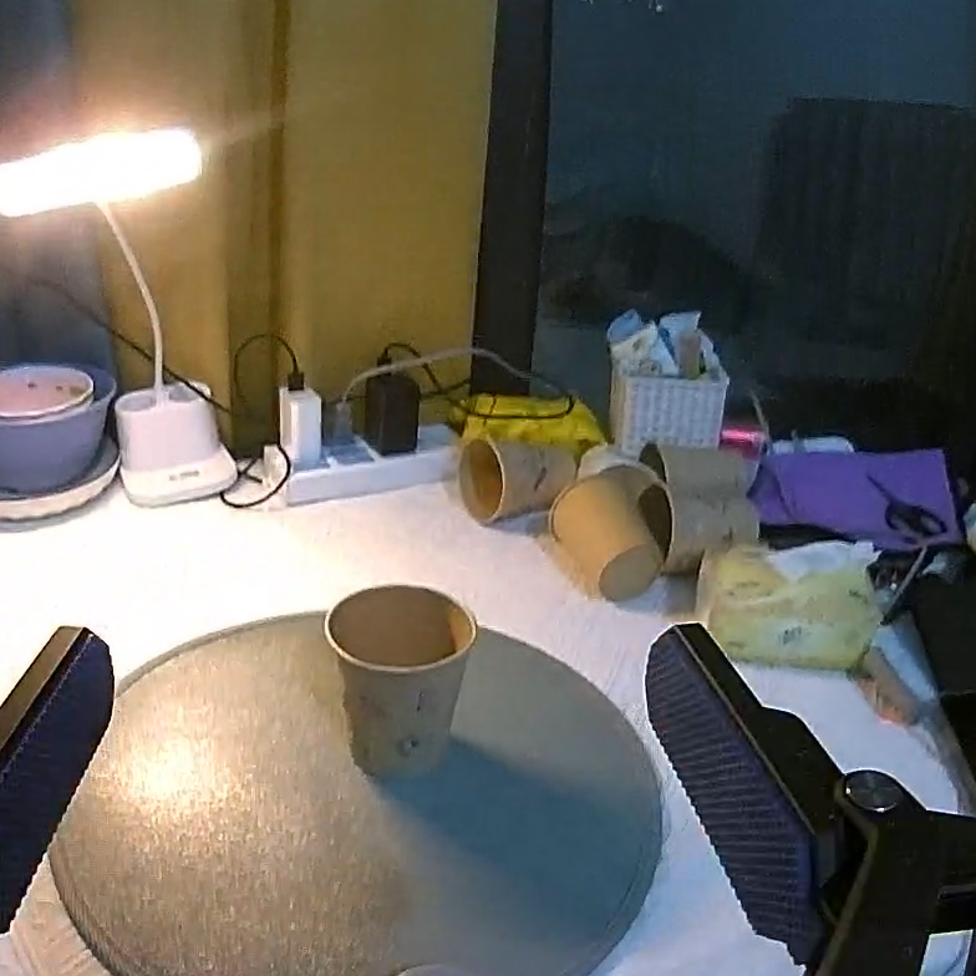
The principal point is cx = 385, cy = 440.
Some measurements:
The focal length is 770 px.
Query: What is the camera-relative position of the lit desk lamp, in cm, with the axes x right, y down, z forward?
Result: (-20.0, -17.3, 49.1)
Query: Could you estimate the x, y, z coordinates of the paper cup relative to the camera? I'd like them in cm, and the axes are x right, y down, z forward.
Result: (0.9, 11.8, 33.6)
